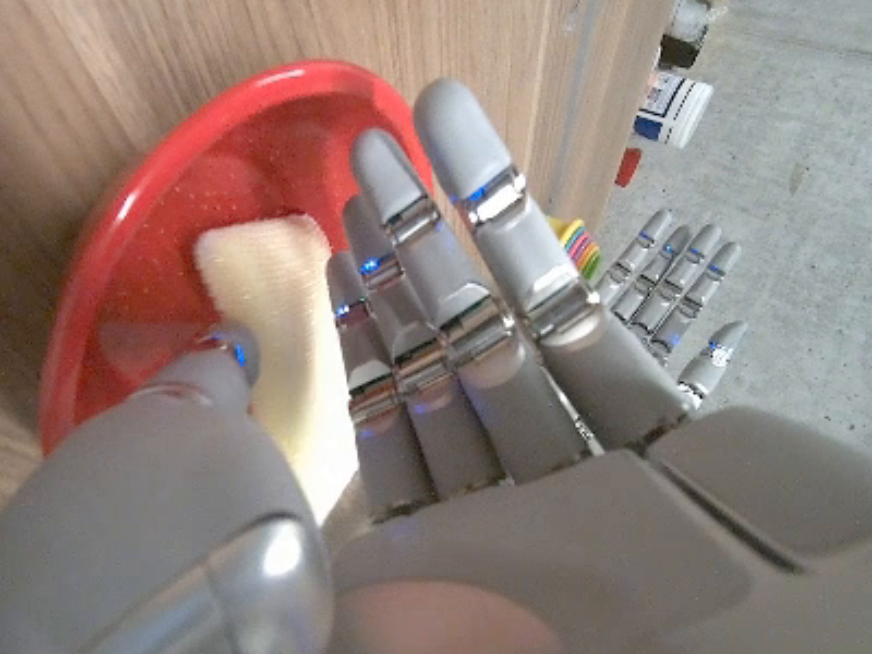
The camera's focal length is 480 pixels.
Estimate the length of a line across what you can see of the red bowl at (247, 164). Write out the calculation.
Physical size ≈ 11.3 cm
Opposite edges: (53, 330), (395, 92)
Size in the image = √((395 - 53)² + (330 - 92)²) = 417 px
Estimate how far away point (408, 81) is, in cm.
23.6
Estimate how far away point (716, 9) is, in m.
1.17
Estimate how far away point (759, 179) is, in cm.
107.7
